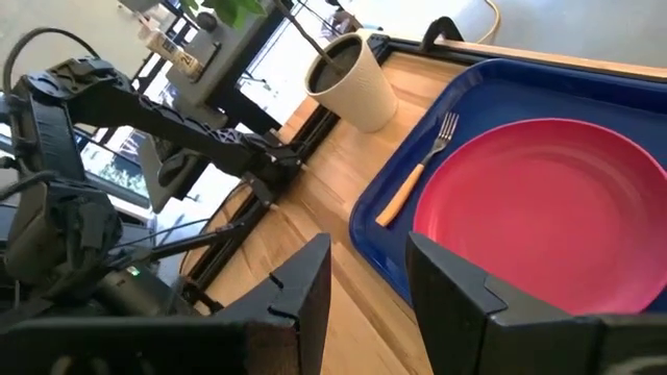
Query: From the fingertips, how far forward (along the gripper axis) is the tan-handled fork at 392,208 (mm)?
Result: 369 millimetres.
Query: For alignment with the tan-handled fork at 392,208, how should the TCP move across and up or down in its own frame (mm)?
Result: Right 66 millimetres / down 151 millimetres.
